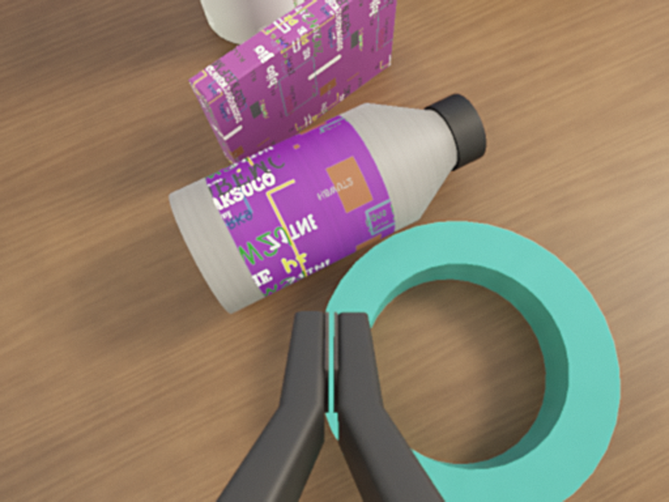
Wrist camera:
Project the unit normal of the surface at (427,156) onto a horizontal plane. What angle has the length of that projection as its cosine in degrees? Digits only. 46
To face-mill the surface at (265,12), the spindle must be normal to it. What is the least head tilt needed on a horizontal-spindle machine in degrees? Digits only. 0
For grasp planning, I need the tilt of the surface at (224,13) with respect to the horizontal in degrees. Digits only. 90
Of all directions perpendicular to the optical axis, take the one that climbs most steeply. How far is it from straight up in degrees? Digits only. 71
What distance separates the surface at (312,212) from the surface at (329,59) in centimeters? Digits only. 8.0
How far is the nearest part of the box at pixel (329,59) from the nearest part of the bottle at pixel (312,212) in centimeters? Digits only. 1.4
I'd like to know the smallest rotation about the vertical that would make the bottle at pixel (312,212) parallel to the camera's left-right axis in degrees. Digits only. 27
